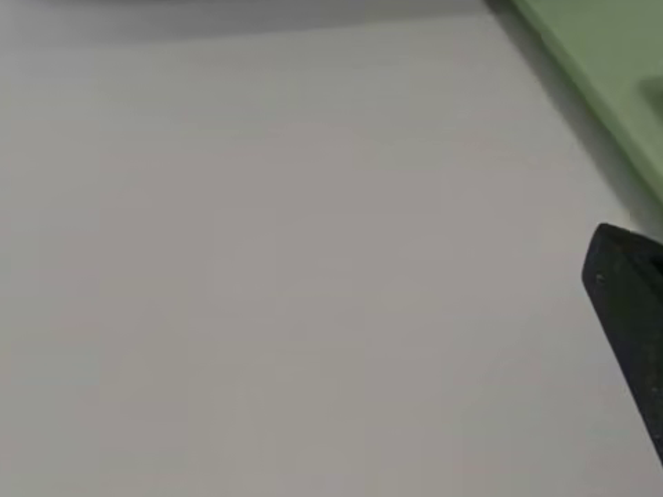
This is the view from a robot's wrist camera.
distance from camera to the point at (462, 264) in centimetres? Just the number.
31.2

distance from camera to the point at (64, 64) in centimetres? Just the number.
41.7

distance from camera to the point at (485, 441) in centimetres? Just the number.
25.6

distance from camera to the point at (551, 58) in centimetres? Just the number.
42.3

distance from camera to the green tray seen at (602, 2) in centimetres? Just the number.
45.8

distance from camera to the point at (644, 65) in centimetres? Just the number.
41.1

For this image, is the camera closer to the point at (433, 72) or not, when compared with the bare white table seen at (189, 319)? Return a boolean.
False

